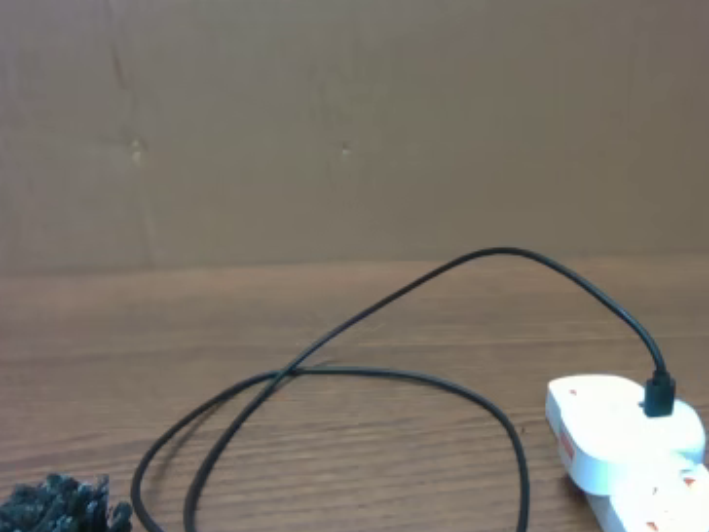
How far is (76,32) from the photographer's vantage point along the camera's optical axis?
56.0cm

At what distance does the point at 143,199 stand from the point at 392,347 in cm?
29.0

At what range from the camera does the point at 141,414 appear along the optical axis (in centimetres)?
42.7

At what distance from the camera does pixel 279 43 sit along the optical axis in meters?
0.564

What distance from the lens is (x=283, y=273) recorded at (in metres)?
0.621

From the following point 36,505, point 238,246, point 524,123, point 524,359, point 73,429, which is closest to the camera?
point 36,505

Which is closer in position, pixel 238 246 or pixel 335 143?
pixel 335 143

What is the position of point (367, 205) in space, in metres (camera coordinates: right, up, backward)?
(0.014, 0.058, -0.621)

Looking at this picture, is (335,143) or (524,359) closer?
(524,359)

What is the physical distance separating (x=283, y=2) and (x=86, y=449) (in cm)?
38.3

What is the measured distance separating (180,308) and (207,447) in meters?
0.193

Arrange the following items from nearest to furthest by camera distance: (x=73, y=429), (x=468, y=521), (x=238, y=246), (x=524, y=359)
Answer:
1. (x=468, y=521)
2. (x=73, y=429)
3. (x=524, y=359)
4. (x=238, y=246)

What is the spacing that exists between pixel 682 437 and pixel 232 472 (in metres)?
0.246

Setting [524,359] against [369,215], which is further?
[369,215]

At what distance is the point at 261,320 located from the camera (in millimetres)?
536

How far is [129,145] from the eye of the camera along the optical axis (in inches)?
23.54

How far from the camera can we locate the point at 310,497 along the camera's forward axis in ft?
1.144

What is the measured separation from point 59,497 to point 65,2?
22.17 inches

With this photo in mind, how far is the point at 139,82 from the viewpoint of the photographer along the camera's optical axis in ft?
1.891

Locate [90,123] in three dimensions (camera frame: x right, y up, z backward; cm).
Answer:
(-23.3, 12.6, -59.0)

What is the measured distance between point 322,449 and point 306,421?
2.9cm

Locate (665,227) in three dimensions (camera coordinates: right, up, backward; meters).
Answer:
(0.323, 0.041, -0.629)

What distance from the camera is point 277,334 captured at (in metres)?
0.514
